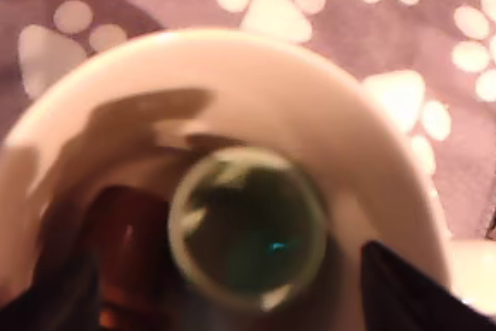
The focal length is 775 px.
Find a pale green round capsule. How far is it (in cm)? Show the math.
Pixel: (247, 230)
Edge pixels: (174, 191), (320, 265)
Apparent span = √((320 - 174)² + (265 - 191)²) = 164 px
True span ≈ 3.8 cm
Depth = focal length × true span / apparent span = 775 × 3.8 / 164 = 18.0 cm
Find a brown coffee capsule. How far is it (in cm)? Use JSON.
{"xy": [130, 256], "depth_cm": 17.2}
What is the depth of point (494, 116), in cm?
23.4
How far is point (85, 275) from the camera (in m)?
0.118
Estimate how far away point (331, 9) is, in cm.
23.0
